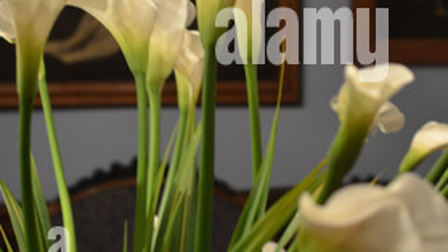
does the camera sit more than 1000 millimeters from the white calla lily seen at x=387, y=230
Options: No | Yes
No

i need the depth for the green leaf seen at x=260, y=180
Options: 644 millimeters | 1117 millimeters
1117 millimeters

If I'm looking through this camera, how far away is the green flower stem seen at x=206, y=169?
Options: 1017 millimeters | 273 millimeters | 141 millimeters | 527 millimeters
1017 millimeters

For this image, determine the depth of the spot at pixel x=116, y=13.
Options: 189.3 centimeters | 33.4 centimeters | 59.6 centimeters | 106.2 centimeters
106.2 centimeters

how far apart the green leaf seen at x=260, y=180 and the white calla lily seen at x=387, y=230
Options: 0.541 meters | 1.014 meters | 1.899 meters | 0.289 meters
0.289 meters

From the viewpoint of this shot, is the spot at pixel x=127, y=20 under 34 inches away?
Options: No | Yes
No

